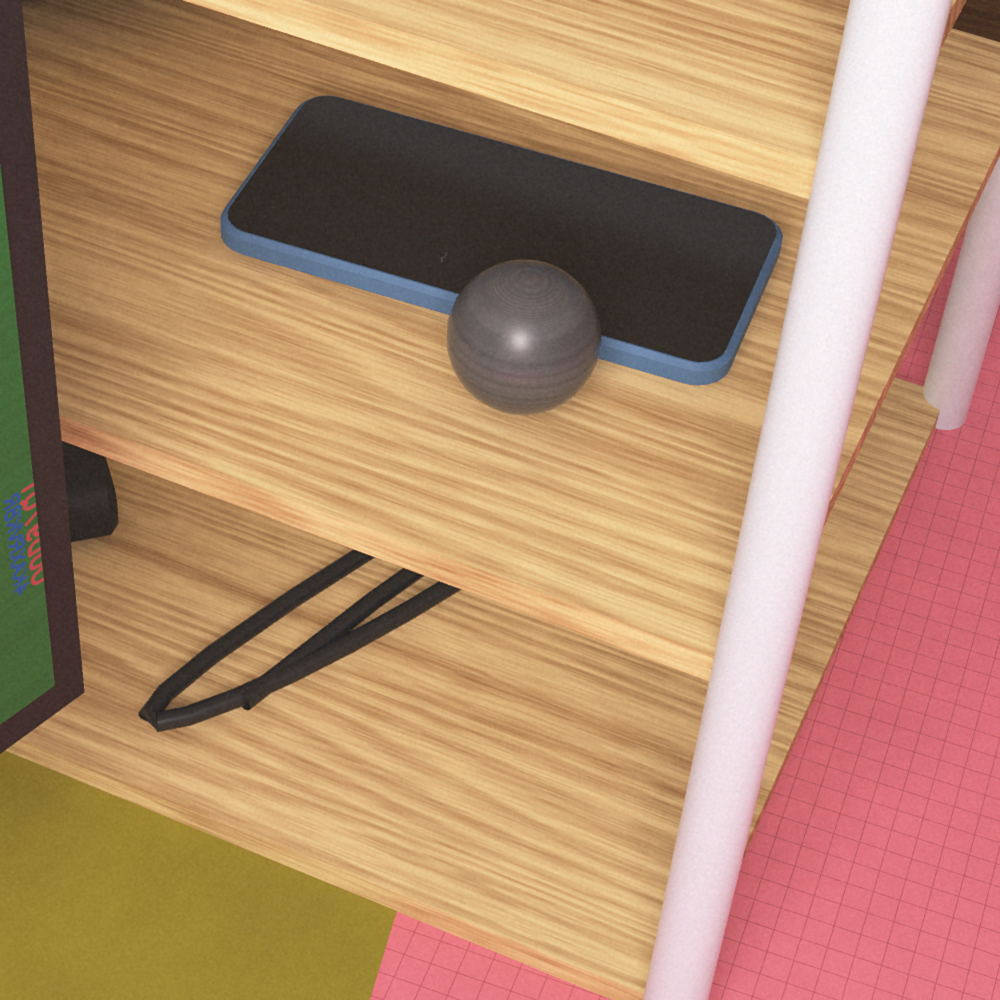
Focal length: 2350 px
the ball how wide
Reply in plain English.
I'd put it at 0.039 m.

